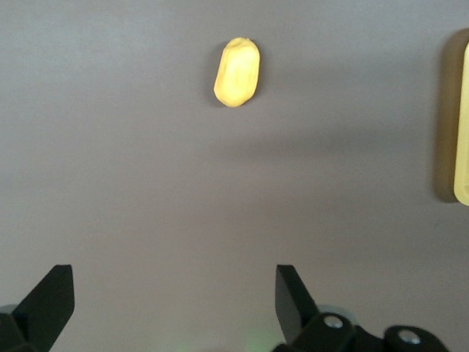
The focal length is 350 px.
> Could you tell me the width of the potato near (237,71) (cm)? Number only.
5
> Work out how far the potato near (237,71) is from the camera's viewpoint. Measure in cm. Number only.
43
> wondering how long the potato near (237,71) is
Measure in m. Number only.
0.09
